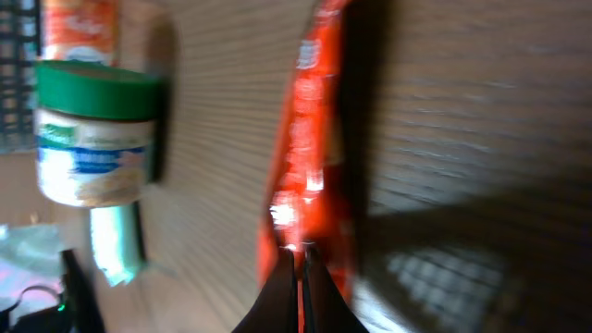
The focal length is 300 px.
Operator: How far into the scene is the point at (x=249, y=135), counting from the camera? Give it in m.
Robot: 0.135 meters
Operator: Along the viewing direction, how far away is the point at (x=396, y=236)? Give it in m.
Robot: 0.086 meters
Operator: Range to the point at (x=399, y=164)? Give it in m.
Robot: 0.084 meters
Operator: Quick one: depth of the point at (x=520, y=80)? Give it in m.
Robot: 0.063 meters
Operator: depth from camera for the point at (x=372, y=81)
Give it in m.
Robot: 0.089 meters
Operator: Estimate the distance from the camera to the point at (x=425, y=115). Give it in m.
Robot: 0.078 meters
